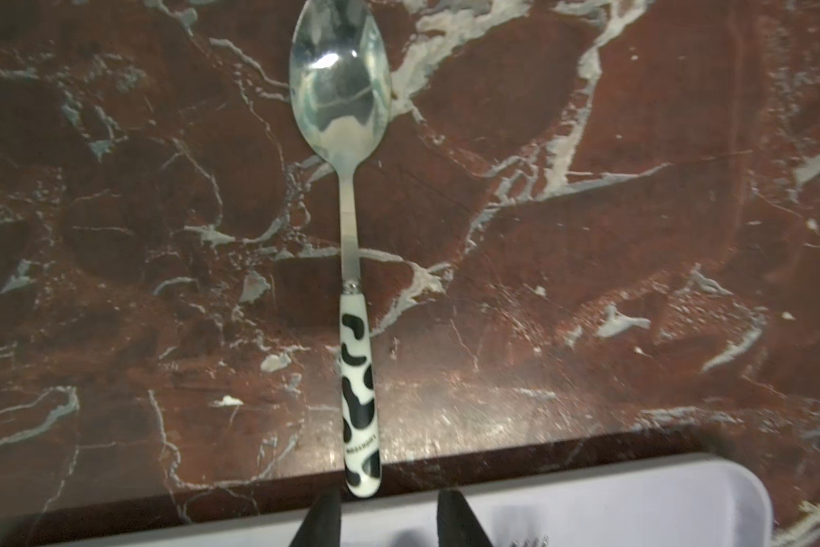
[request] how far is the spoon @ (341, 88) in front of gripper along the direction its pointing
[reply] 8.3 centimetres
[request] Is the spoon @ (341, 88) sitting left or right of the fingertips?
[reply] left
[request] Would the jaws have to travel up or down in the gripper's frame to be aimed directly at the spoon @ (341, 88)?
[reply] up
